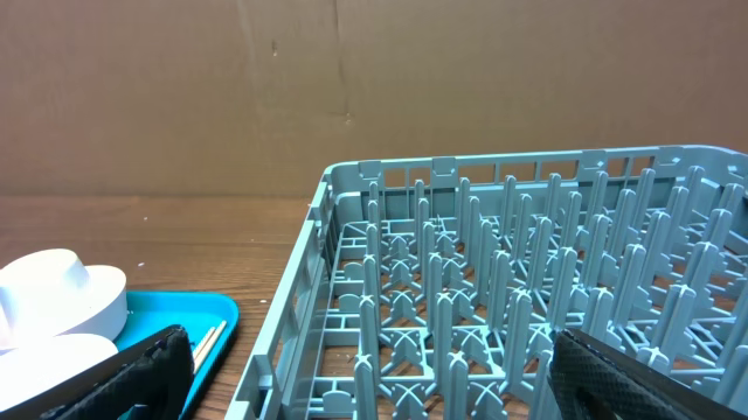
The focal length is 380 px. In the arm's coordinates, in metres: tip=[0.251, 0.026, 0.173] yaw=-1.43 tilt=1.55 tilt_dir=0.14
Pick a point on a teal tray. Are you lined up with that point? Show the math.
Teal tray: at (193, 309)
Where the gripper would land if lowered vertically: below the picture
Gap right in the picture ≈ -0.199 m
Gap up in the picture ≈ 0.238 m
Picture right, in the arm's axes = (cos(yaw), sin(yaw)) = (cos(-1.43), sin(-1.43)) = (0.140, -0.990)
Picture up, in the arm's axes = (-sin(yaw), cos(yaw)) = (0.990, 0.140)
Move = gap right · picture right + gap up · picture up = -0.199 · (0.140, -0.990) + 0.238 · (0.990, 0.140) = (0.208, 0.230) m
Goal = tip + move = (0.251, 0.026) + (0.208, 0.230) = (0.459, 0.256) m
Distance to move = √(0.208² + 0.230²) = 0.310 m
Lined up (within 0.02 m)? 0.310 ≥ 0.02, so no
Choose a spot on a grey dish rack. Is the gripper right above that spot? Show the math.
Grey dish rack: at (465, 254)
Where the gripper would land if lowered vertically: below the picture
Gap right in the picture ≈ 0.098 m
Gap up in the picture ≈ 0.306 m
Picture right, in the arm's axes = (cos(yaw), sin(yaw)) = (cos(-1.43), sin(-1.43)) = (0.140, -0.990)
Picture up, in the arm's axes = (-sin(yaw), cos(yaw)) = (0.990, 0.140)
Move = gap right · picture right + gap up · picture up = 0.098 · (0.140, -0.990) + 0.306 · (0.990, 0.140) = (0.317, -0.054) m
Goal = tip + move = (0.251, 0.026) + (0.317, -0.054) = (0.568, -0.028) m
Distance to move = √(0.317² + (-0.054)²) = 0.322 m
Lined up (within 0.02 m)? 0.322 ≥ 0.02, so no
